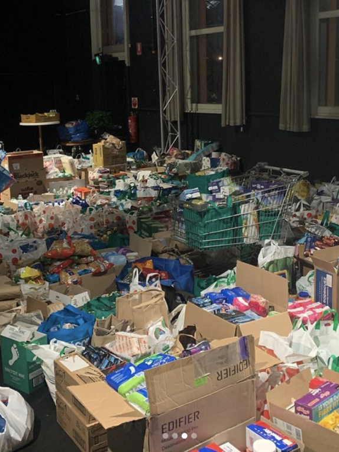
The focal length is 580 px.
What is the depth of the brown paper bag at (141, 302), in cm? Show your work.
Endpoints: (115, 309), (165, 300)
True size ≈ 28.9 cm
Apparent size = √((165 - 115)² + (309 - 300)²) = 51 px
Depth = focal length · true size / apparent size = 580 · 28.9 / 51 = 328.7 cm
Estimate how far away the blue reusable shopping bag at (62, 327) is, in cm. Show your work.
Endpoints: (37, 328), (93, 328)
True size ≈ 31.9 cm
Apparent size = 93 - 37 = 56 px
Depth = focal length · true size / apparent size = 580 · 31.9 / 56 = 330.4 cm
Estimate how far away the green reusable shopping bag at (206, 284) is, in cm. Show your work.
Endpoints: (193, 279), (216, 279)
True size ≈ 16.2 cm
Apparent size = 216 - 193 = 23 px
Depth = focal length · true size / apparent size = 580 · 16.2 / 23 = 408.5 cm
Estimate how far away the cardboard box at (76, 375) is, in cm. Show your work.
Endpoints: (55, 388), (101, 371)
True size ≈ 23.2 cm
Apparent size = √((101 - 55)² + (388 - 371)²) = 49 px
Depth = focal length · true size / apparent size = 580 · 23.2 / 49 = 274.6 cm
